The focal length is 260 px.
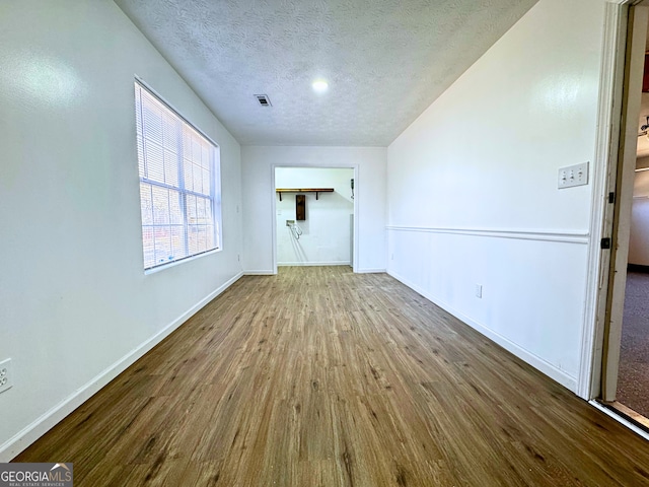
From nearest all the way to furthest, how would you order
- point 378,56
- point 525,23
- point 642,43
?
point 642,43 < point 525,23 < point 378,56

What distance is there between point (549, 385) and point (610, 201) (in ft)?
3.52

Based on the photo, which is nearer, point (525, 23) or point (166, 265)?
point (525, 23)

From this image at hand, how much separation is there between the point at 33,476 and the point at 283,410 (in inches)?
37.1

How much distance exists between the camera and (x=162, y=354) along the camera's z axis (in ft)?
6.23

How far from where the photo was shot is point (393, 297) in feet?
11.0

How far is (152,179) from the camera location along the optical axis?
2129mm

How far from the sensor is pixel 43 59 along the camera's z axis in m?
1.19

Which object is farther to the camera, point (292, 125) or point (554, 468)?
point (292, 125)

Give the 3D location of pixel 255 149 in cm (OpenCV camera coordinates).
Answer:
(-129, -174, 477)

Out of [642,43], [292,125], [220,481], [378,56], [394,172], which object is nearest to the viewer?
[220,481]

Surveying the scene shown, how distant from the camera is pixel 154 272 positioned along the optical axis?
2045 millimetres

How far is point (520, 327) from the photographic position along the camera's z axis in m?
1.82

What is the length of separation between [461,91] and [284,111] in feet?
6.51

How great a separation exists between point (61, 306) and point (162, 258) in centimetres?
103

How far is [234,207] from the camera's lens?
14.5ft

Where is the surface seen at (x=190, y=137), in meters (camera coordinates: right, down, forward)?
(-1.50, -1.19, 2.88)

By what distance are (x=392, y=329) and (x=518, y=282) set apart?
1045 mm

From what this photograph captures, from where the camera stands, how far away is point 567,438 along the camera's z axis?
3.70 feet

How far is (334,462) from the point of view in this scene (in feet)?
3.35

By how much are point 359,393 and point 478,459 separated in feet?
1.94

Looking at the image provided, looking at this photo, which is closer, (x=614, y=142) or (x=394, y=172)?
(x=614, y=142)

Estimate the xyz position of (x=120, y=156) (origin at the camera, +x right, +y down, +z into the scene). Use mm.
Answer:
(-1342, -569, 1691)
